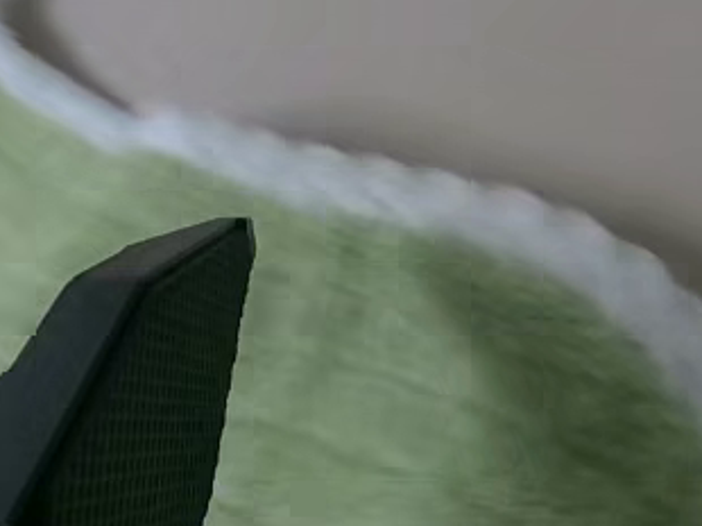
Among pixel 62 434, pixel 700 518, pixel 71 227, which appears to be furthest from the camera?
pixel 71 227

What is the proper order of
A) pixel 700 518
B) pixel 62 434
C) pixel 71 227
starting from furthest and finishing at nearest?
1. pixel 71 227
2. pixel 700 518
3. pixel 62 434

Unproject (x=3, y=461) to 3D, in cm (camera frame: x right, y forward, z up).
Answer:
(-2.2, 6.3, -1.3)

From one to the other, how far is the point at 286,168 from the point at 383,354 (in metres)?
0.04

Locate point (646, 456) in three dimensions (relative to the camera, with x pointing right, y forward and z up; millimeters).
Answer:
(37, 113, -25)

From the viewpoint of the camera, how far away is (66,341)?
2.83 inches

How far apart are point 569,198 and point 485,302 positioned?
0.02 meters

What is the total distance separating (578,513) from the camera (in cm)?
11.4

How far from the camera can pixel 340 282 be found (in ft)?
0.45

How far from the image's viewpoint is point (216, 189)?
0.506 ft

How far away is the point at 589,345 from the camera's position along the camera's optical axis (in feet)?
0.39

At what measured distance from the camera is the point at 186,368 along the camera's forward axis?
0.09m

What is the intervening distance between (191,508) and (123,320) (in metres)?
0.02

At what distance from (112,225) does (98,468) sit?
9.9 centimetres

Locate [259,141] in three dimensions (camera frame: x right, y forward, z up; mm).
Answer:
(-15, 154, 21)

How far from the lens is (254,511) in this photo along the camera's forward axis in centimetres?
13.2

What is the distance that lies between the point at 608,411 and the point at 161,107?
0.322 ft

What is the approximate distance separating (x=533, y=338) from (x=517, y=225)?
17 millimetres

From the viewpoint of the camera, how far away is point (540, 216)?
0.420 feet

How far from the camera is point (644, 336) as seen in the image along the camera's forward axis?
116 millimetres

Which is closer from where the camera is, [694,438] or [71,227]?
[694,438]

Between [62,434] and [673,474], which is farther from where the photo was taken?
[673,474]
